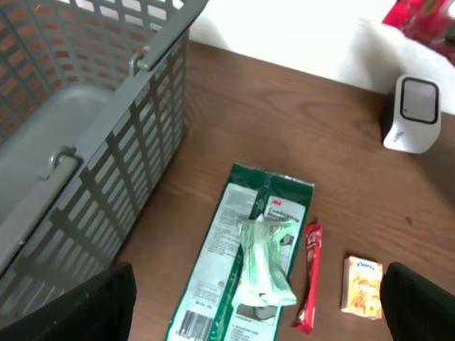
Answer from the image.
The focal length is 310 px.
Scanning the photo from top to bottom, do you reach the green packet @ (265, 193) before the pale green pouch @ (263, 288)?
yes
If I tell the robot to shift its gripper leftward in the camera frame, will that help it reach the slim red sachet @ (303, 323)?
no
